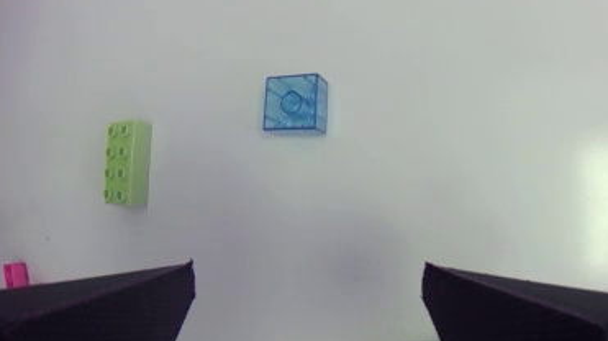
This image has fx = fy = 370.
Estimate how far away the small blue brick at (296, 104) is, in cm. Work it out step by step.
True size ≈ 3.5 cm
Edges: (263, 104), (325, 104)
Apparent size = 325 − 263 = 62 px
Distance = focal length × true size / apparent size = 370 × 3.5 / 62 = 20.9 cm
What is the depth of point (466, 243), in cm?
18.6
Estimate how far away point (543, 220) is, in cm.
17.2
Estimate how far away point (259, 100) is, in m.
0.232
